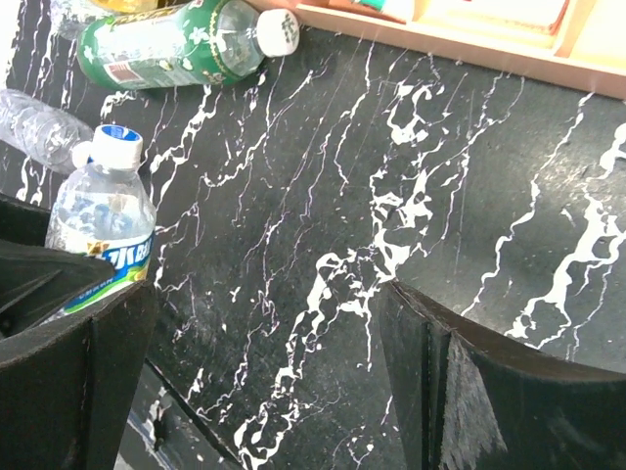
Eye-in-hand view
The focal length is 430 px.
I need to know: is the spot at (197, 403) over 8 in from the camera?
Yes.

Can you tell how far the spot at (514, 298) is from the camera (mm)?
Around 264 mm.

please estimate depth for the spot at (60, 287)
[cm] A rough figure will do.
Around 27 cm.

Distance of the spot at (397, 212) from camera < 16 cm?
No.

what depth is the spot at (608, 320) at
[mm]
Around 241 mm.

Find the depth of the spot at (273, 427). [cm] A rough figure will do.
Around 36 cm.

